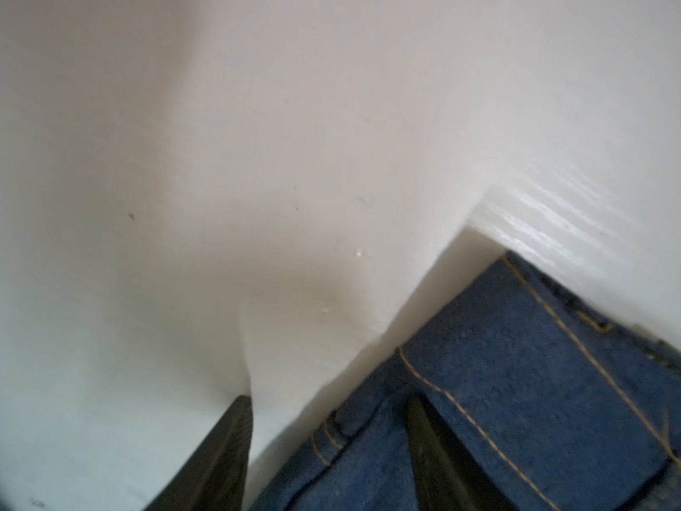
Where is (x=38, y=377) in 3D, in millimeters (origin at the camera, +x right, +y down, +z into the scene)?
(-103, 39, 93)

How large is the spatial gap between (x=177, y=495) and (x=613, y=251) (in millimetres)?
127

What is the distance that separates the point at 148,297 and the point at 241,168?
0.049 metres

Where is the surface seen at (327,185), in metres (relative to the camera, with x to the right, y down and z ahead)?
(-0.004, -0.019, 0.082)

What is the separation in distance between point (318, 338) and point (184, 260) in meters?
0.048

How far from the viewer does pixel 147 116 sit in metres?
0.076

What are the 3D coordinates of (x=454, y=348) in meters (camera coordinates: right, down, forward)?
(0.035, 0.027, 0.090)

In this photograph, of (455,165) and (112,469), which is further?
(112,469)

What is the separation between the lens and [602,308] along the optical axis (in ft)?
0.308

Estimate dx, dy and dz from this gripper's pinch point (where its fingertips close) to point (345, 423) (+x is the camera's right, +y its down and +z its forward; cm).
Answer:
(0.7, 0.4, 0.2)

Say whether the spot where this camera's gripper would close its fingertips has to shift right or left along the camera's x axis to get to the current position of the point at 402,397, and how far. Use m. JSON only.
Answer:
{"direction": "right", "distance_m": 0.025}

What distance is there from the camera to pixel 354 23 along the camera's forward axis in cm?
7.3

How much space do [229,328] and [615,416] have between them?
0.124 meters

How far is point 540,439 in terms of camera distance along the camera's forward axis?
95 millimetres

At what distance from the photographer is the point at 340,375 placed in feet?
0.320

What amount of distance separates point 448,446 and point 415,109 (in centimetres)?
8.1

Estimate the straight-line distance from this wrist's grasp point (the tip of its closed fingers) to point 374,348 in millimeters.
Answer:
26

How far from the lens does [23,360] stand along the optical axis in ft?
0.301

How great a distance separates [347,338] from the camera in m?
0.095

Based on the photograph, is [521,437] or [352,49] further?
[521,437]

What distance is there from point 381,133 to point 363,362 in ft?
0.221

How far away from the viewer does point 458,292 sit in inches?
3.61

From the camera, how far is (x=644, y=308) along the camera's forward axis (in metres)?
0.094

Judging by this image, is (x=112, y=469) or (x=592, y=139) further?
(x=112, y=469)

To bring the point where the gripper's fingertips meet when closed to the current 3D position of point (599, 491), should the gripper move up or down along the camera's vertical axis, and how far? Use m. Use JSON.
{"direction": "down", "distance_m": 0.024}
